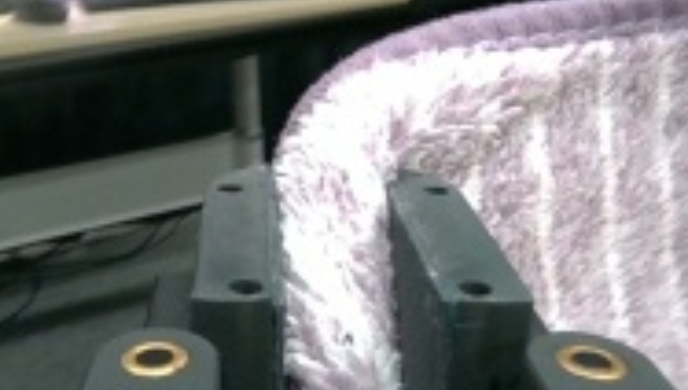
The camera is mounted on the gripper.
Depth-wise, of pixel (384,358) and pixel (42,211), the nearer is pixel (384,358).
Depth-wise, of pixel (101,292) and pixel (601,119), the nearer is pixel (601,119).
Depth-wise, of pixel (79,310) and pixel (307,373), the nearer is pixel (307,373).
